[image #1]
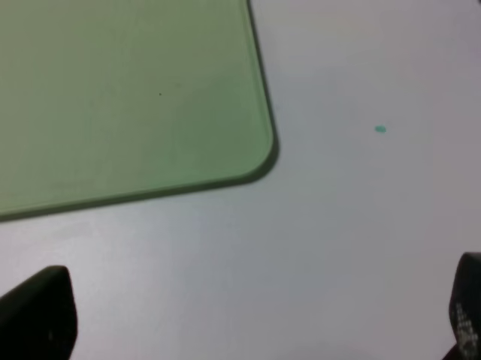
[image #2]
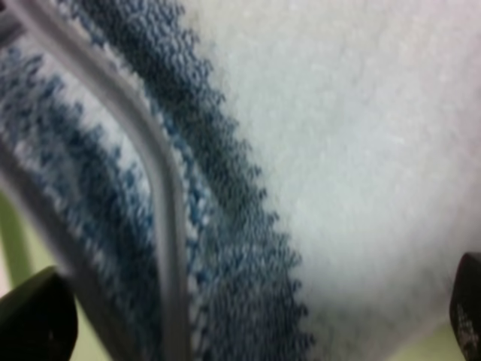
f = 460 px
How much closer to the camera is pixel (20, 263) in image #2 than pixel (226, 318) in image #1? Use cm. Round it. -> 9 cm.
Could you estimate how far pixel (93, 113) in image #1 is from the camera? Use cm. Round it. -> About 38 cm.
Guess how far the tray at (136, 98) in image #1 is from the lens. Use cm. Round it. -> About 38 cm.
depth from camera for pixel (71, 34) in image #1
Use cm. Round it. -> About 40 cm.
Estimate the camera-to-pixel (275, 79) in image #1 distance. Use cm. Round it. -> About 39 cm.
